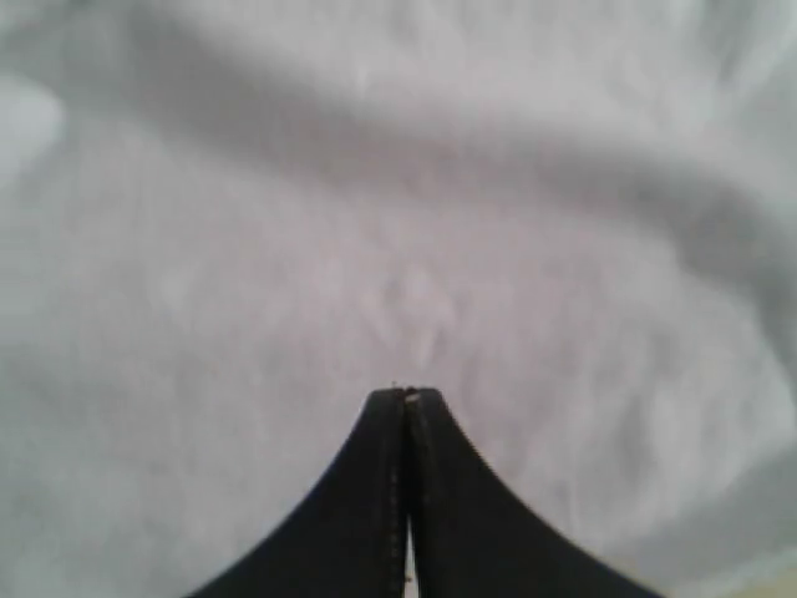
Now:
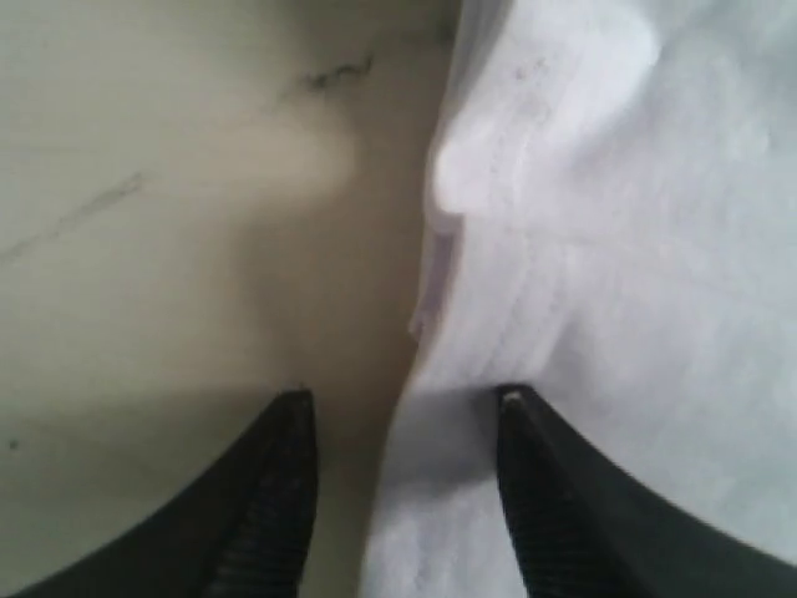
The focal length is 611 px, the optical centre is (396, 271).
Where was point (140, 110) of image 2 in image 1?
[56, 178]
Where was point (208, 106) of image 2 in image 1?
[93, 170]
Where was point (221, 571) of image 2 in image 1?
on the gripper
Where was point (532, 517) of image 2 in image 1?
on the gripper
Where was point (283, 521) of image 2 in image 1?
on the gripper
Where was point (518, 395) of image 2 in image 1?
on the gripper
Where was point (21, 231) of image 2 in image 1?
out of view
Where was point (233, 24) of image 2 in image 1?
[104, 130]
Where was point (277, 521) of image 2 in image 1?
on the gripper
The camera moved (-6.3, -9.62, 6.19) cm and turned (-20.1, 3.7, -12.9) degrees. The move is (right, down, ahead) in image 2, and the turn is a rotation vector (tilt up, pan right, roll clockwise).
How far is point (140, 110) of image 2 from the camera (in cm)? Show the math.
Match in image 1: (56, 178)
Lens distortion: small
With the camera's turn undone = (56, 178) rotated by (20.1, -3.7, 12.9) degrees = (6, -172)
Disparity in y = -172 − 110 = -282 px
Pixels from centre = -172 − 271 = -443 px
Depth = (focal length × move down − pixels from centre × move ahead) / disparity = (611 × (-9.62) − (-443) × 6.19) / (-282) = (-5877.82 − (-2742.17)) / (-282) = -3135.65 / (-282) = 11.1 cm
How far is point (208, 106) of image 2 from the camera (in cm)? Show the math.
Match in image 1: (93, 170)
Lens distortion: small
With the camera's turn undone = (93, 170) rotated by (20.1, -3.7, 12.9) degrees = (52, -171)
Disparity in y = -171 − 106 = -277 px
Pixels from centre = -171 − 271 = -442 px
Depth = (focal length × move down − pixels from centre × move ahead) / disparity = (611 × (-9.62) − (-442) × 6.19) / (-277) = (-5877.82 − (-2735.98)) / (-277) = -3141.84 / (-277) = 11.3 cm
